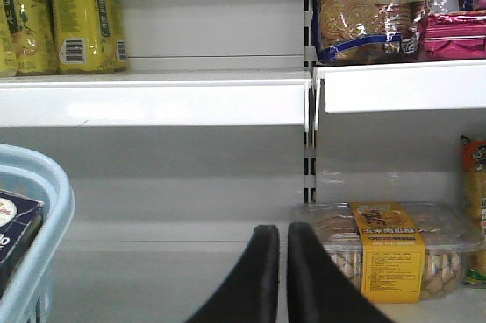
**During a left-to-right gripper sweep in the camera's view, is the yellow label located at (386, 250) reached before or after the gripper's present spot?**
after

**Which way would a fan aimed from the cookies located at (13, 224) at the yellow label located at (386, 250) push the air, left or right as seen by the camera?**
right

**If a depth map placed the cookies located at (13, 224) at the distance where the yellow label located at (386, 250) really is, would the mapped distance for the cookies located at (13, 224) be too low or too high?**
too high

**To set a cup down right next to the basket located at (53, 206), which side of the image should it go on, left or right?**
left

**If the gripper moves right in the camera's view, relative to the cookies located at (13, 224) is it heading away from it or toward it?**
away from it

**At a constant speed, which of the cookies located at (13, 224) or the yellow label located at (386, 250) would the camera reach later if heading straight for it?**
the yellow label

